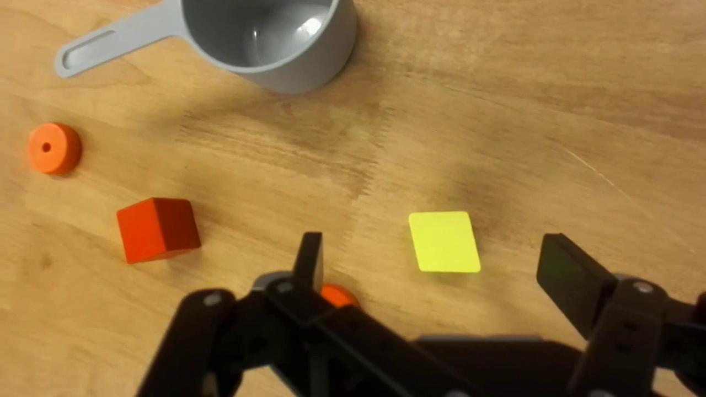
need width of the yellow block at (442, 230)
28 mm
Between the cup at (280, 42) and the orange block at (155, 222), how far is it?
131 mm
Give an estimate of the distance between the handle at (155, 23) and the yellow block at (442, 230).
176 mm
